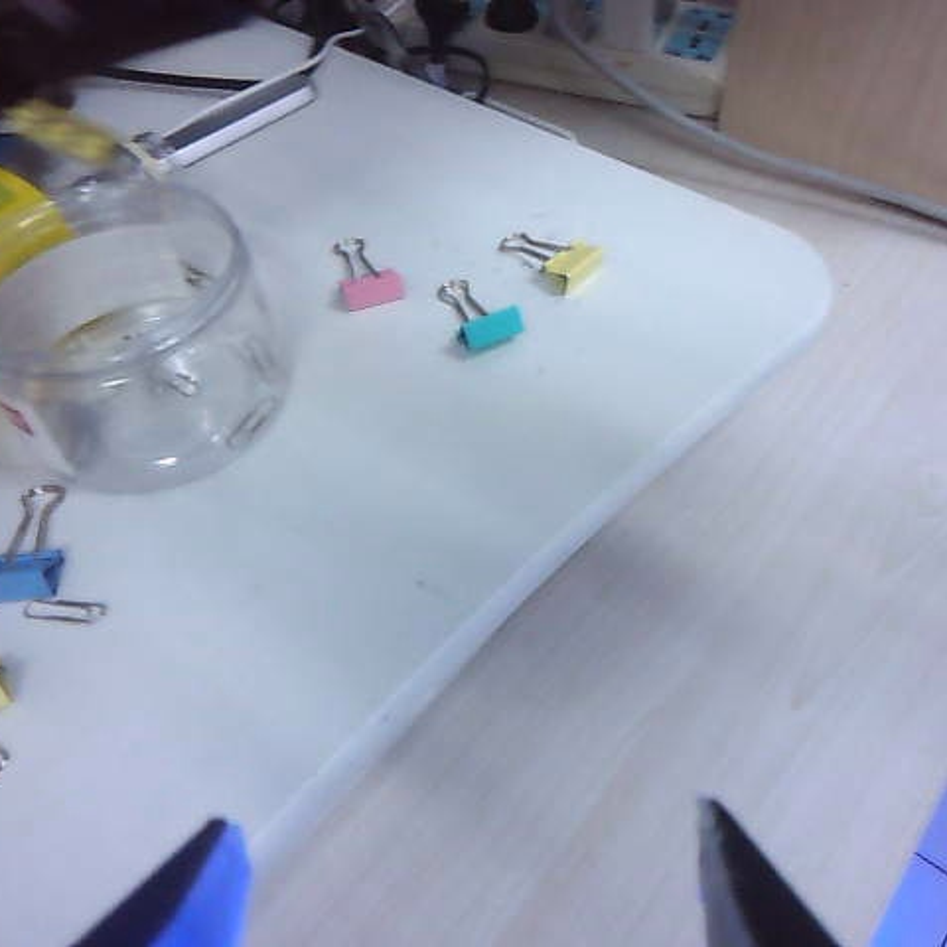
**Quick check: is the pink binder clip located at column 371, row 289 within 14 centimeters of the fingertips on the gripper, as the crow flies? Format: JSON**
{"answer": false}

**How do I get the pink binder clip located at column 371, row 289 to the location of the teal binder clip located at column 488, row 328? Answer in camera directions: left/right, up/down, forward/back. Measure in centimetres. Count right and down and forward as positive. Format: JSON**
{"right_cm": 5.3, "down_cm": 2.1, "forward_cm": -2.2}

